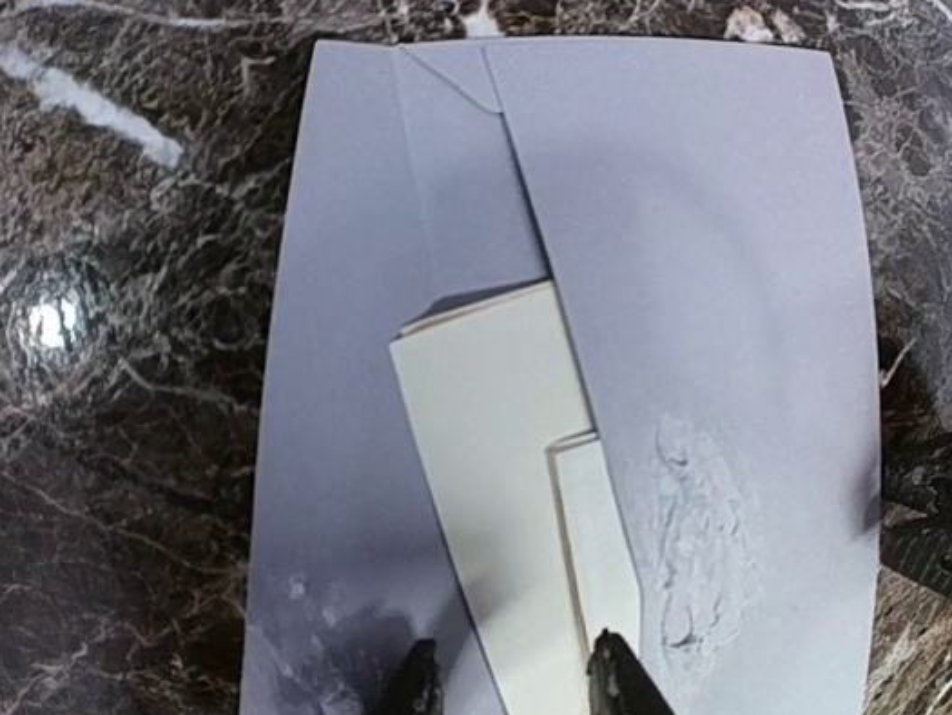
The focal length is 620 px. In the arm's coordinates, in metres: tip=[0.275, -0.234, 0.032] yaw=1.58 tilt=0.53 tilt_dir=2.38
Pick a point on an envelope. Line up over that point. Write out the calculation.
Envelope: pixel (662, 176)
Going straight down, the gripper lands at: (484, 618)
Offset right in the image ~ 0.038 m
Offset up in the image ~ 0.083 m
Image right, in the arm's axes = (cos(yaw), sin(yaw)) = (cos(1.58), sin(1.58)) = (-0.009, 1.000)
Image up, in the arm's axes = (-sin(yaw), cos(yaw)) = (-1.000, -0.009)
Move = offset right * image right + offset up * image up = 0.038 * (-0.009, 1.000) + 0.083 * (-1.000, -0.009) = (-0.083, 0.037) m
New position = tip + move = (0.275, -0.234) + (-0.083, 0.037) = (0.192, -0.197) m
Length of the move = sqrt((-0.083)**2 + 0.037**2) = 0.091 m
Lined up before moving (within 0.02 m)? 0.091 >= 0.02, so no
